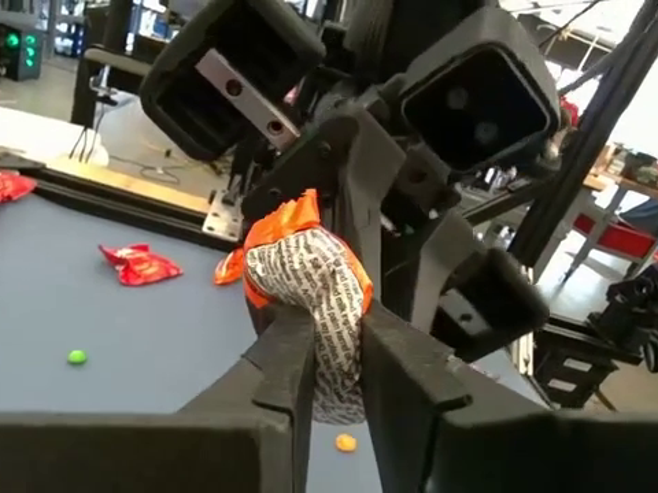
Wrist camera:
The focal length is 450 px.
relative depth point (51, 99) wrt point (627, 397) (centimetres):
98
